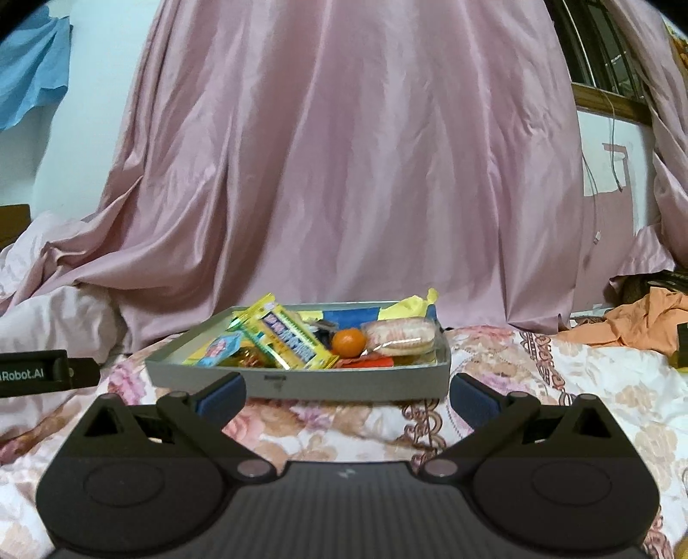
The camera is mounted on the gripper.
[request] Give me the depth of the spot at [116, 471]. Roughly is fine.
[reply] roughly 4 centimetres
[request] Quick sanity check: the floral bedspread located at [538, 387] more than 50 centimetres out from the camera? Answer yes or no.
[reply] no
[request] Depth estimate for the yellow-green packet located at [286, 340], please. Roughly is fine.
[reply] roughly 33 centimetres
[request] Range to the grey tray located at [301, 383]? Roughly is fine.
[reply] roughly 30 centimetres
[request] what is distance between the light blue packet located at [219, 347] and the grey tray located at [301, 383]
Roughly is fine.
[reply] roughly 14 centimetres
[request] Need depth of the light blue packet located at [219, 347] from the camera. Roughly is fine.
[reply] roughly 37 centimetres
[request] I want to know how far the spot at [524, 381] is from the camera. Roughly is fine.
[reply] roughly 29 centimetres
